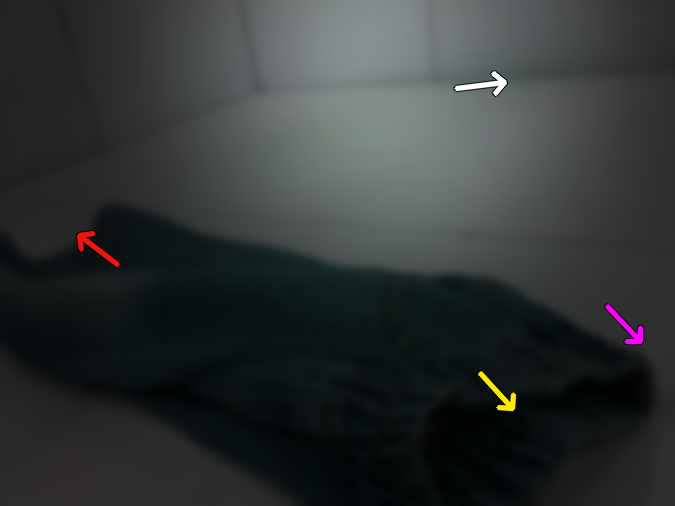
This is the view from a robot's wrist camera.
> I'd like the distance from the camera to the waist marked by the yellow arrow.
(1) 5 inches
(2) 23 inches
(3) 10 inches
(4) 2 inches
3
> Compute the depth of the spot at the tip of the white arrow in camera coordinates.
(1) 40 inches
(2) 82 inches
1
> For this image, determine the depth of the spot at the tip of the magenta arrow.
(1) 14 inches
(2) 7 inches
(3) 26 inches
1
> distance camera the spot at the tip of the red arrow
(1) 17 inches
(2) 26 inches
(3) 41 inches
2
